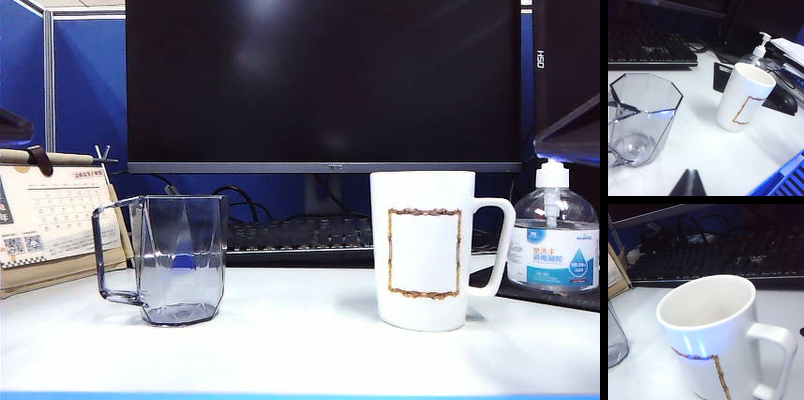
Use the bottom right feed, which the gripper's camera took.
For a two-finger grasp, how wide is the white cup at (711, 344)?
The white cup at (711, 344) is approximately 3.1 inches in width.
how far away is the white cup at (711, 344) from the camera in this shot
The photo places the white cup at (711, 344) at a depth of 6.8 inches.
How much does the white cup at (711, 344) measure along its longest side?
The true length of the white cup at (711, 344), not its pixel size, is 4.9 inches.
